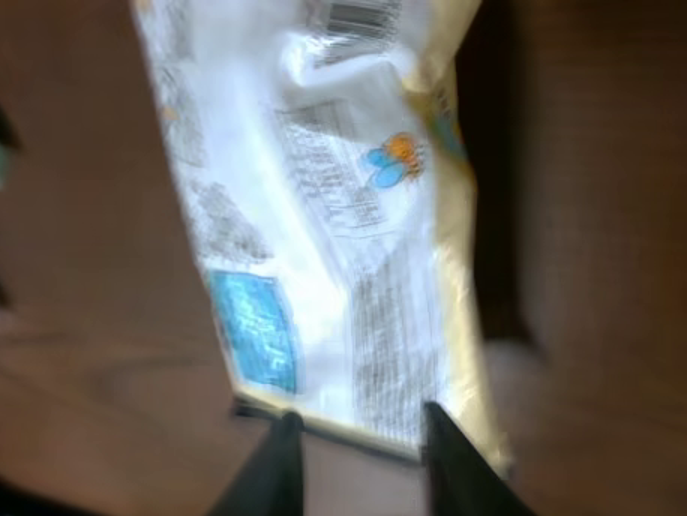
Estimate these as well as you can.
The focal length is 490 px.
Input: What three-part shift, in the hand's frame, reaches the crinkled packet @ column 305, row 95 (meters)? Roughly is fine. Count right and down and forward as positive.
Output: (-0.01, -0.06, 0.08)
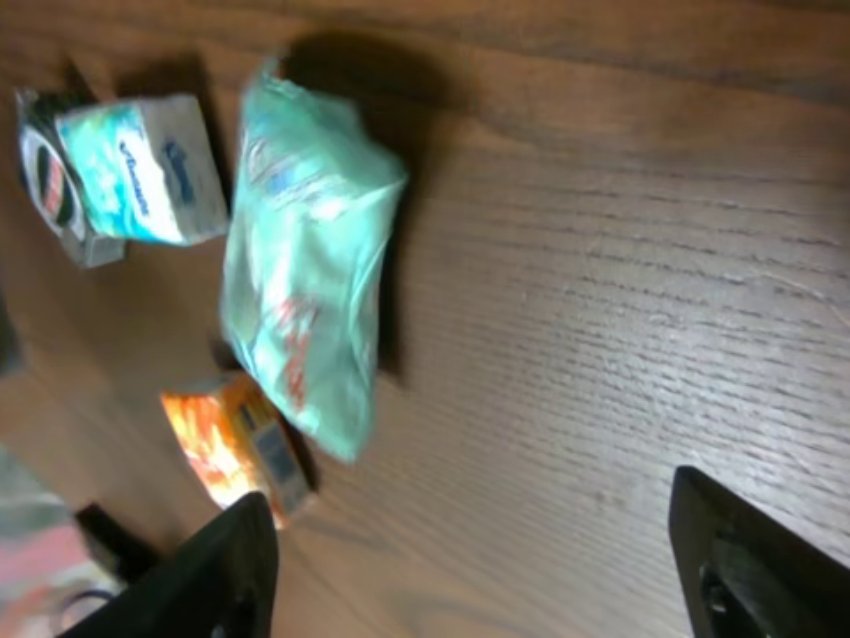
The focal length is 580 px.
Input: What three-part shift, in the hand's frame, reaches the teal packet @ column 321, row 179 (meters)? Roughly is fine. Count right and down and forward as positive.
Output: (-0.04, -0.04, 0.08)
